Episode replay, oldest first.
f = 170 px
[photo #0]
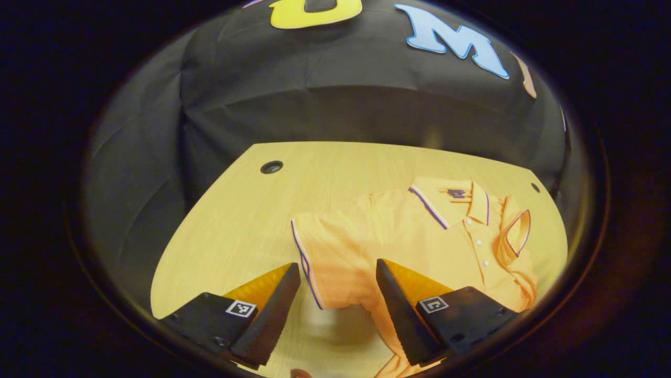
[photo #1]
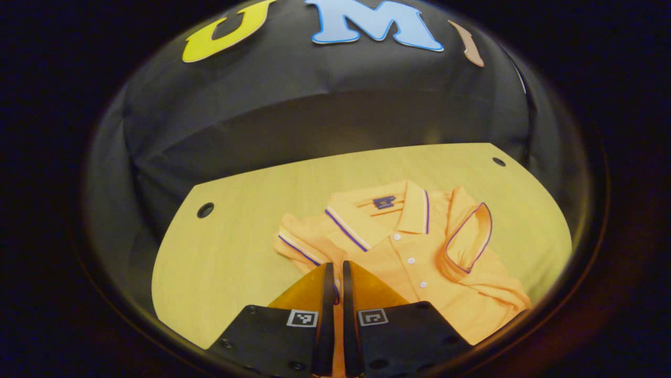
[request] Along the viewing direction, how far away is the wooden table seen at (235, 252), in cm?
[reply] 24.9 centimetres.
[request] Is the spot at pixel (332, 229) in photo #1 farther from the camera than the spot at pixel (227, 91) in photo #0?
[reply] No.
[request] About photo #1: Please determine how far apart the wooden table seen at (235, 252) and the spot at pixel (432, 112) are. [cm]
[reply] 65.6 centimetres.
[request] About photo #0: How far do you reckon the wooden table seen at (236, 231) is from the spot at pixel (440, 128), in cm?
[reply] 60.6 centimetres.
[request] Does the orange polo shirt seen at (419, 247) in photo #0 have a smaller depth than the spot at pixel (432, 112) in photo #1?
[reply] Yes.
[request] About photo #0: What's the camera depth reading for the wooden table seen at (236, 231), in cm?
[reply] 25.0 centimetres.
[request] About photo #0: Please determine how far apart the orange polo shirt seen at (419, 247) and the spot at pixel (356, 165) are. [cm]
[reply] 25.1 centimetres.
